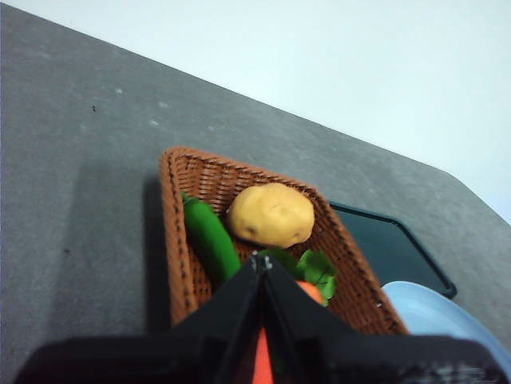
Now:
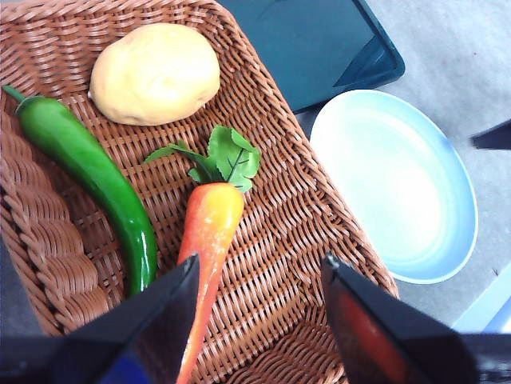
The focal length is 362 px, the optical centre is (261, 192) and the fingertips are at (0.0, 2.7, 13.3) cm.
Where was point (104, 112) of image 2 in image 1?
[233, 223]
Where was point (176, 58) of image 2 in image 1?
[291, 201]
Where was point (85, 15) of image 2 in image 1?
[240, 171]
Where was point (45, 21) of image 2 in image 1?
[218, 166]
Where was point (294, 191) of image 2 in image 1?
[363, 321]
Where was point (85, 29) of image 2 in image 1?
[235, 178]
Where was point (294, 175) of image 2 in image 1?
[364, 306]
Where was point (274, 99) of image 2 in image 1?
[351, 248]
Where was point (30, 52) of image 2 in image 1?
[200, 180]
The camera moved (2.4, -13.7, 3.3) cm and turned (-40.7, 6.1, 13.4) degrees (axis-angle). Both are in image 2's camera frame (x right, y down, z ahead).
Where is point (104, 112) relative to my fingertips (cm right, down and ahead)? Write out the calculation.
In image 1: (233, 223)
Lens distortion: small
With the camera's turn undone = (233, 223) rotated by (40.7, -6.1, -13.4) degrees = (156, -54)
Shift in y = -54 - 112 = -166 px
Pixels from centre = -54 - 192 = -246 px
Depth = (focal length * move down - pixels from centre * move ahead) / shift = (362 * (-13.7) - (-246) * 3.3) / (-166) = (-4959.4 - (-811.8)) / (-166) = -4147.6 / (-166) = 25.0 cm
Right of the camera = (x - centre x) * depth / focal length = (104 - 261) * 25.0 / 362 = -10.8 cm
Down from the camera = (y - centre y) * depth / focal length = (112 - 192) * 25.0 / 362 = -5.5 cm
From the fingertips = (right, down, depth) - fingertips = (-10.8, -5.5, 25.0) - (0.0, 2.7, 13.3) = (-10.8, -8.2, 11.7) cm
Would the fingertips close on that exact spot? no
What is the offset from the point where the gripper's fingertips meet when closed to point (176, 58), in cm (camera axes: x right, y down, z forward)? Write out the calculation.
In image 1: (291, 201)
Lens distortion: small
With the camera's turn undone = (291, 201) rotated by (40.7, -6.1, -13.4) degrees = (218, -106)
Shift in y = -106 - 58 = -164 px
Pixels from centre = -106 - 192 = -298 px
Depth = (focal length * move down - pixels from centre * move ahead) / shift = (362 * (-13.7) - (-298) * 3.3) / (-164) = (-4959.4 - (-983.4)) / (-164) = -3976 / (-164) = 24.2 cm
Right of the camera = (x - centre x) * depth / focal length = (176 - 261) * 24.2 / 362 = -5.7 cm
Down from the camera = (y - centre y) * depth / focal length = (58 - 192) * 24.2 / 362 = -9.0 cm
From the fingertips = (right, down, depth) - fingertips = (-5.7, -9.0, 24.2) - (0.0, 2.7, 13.3) = (-5.7, -11.7, 10.9) cm
Would the fingertips close on that exact spot? no
